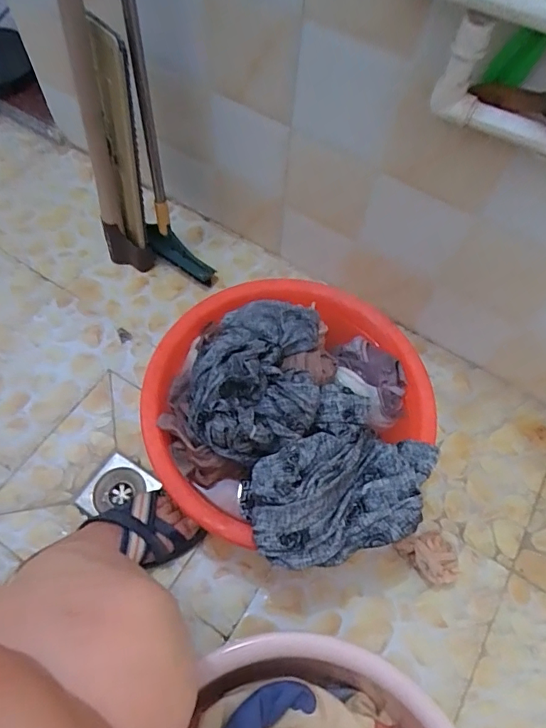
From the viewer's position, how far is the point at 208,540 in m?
0.671

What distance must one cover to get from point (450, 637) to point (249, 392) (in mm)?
435

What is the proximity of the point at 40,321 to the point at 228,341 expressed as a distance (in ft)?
1.204

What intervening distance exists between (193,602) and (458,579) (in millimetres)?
371

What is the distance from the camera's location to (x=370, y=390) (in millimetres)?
679

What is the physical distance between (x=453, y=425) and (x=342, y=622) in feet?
1.165

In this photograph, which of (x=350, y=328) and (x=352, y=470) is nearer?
(x=352, y=470)

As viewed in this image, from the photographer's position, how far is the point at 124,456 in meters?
0.724

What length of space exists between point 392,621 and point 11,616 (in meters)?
0.536

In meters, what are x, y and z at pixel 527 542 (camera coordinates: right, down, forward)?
(0.378, 0.266, 0.696)

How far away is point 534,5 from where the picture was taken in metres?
0.399

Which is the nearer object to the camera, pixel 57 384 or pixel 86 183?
pixel 57 384

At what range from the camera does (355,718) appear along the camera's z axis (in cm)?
52.2

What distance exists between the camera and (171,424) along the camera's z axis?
0.607m

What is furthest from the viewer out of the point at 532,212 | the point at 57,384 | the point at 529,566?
the point at 57,384

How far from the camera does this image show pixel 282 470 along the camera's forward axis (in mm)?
535

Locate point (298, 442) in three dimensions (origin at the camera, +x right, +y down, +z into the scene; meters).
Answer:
(0.030, 0.095, 0.566)

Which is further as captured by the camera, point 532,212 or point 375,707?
point 532,212

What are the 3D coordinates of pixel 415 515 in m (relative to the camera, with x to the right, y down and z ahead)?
(0.167, 0.177, 0.548)

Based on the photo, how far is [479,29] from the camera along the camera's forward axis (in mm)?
441

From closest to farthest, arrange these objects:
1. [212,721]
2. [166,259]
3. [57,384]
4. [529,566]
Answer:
[212,721], [529,566], [57,384], [166,259]

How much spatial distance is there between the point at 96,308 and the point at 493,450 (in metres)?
0.712

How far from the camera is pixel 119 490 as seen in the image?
712mm
